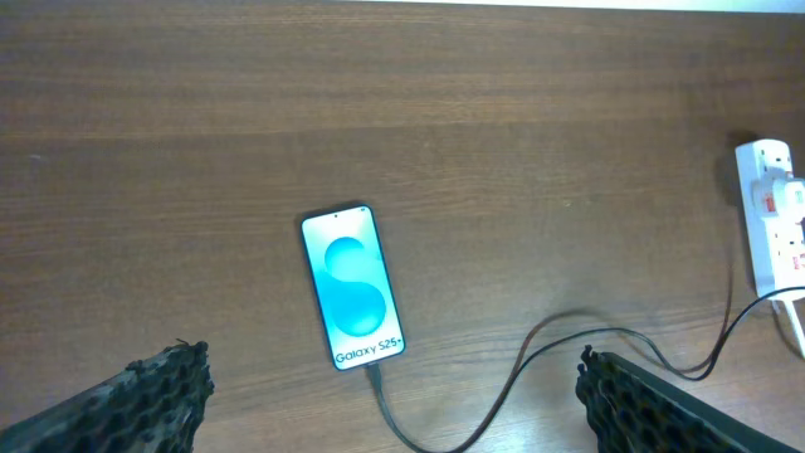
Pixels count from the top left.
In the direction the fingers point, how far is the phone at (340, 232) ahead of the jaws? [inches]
Roughly 12.0 inches.
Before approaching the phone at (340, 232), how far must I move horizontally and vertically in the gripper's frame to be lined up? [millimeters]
Left: 65 millimeters; down: 117 millimeters.
